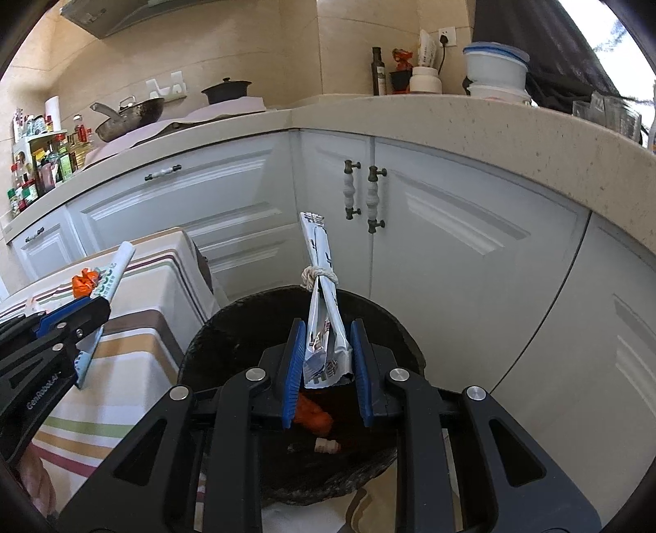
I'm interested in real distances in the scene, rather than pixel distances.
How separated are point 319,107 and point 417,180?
0.295 meters

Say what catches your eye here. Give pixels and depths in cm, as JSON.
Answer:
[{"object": "knotted silver wrapper", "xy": [324, 312], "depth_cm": 12.5}, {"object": "white corner cabinets", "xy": [431, 230], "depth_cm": 32.5}]

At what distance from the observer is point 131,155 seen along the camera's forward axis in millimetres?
494

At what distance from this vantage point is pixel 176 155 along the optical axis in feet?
1.872

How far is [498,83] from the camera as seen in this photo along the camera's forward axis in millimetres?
378

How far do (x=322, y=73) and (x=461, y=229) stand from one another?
0.727 meters

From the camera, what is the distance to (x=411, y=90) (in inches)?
25.48

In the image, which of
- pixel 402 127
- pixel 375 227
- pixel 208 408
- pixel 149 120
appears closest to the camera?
pixel 208 408

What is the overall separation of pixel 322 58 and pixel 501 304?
851 millimetres

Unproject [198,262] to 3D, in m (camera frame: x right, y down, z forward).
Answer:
(-0.248, -0.003, 0.435)

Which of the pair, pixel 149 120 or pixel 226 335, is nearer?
pixel 226 335

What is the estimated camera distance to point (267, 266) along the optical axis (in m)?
0.892

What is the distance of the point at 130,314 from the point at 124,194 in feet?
1.876

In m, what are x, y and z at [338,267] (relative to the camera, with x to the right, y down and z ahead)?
(0.026, 0.007, 0.701)

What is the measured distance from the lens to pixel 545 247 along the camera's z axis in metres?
0.169

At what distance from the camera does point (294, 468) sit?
25.9 cm

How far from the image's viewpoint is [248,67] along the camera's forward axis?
90.6 centimetres

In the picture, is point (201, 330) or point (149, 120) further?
point (149, 120)
